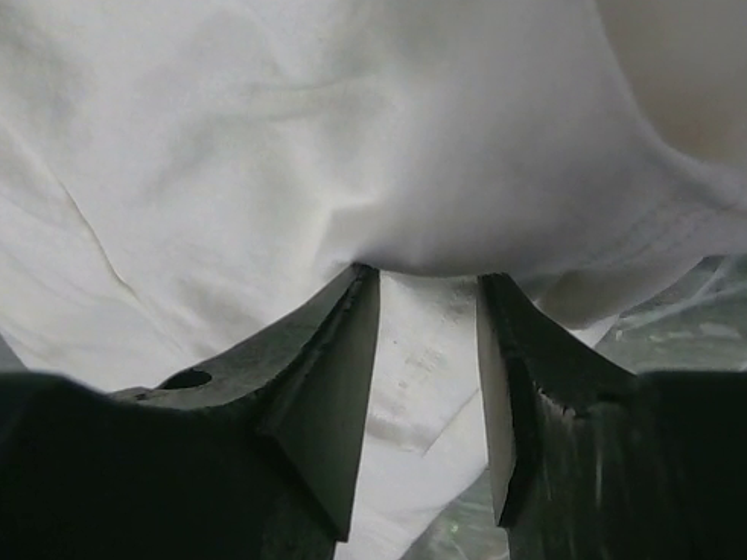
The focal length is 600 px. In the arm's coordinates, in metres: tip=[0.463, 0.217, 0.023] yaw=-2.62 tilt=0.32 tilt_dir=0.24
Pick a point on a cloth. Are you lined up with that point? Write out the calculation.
Cloth: pixel (254, 63)
Spot straight below the gripper: (426, 267)
Error right in the picture ≈ -0.034 m
Error up in the picture ≈ 0.054 m
Picture right, in the arm's axes = (cos(yaw), sin(yaw)) = (cos(-2.62), sin(-2.62)) = (-0.867, -0.498)
Picture up, in the arm's axes = (-sin(yaw), cos(yaw)) = (0.498, -0.867)
Move = error right × picture right + error up × picture up = -0.034 × (-0.867, -0.498) + 0.054 × (0.498, -0.867) = (0.056, -0.030) m
Goal = tip + move = (0.463, 0.217) + (0.056, -0.030) = (0.519, 0.187) m
Length of the move = √(0.056² + (-0.030)²) = 0.064 m
Lined up (within 0.02 m)? 0.064 ≥ 0.02, so no
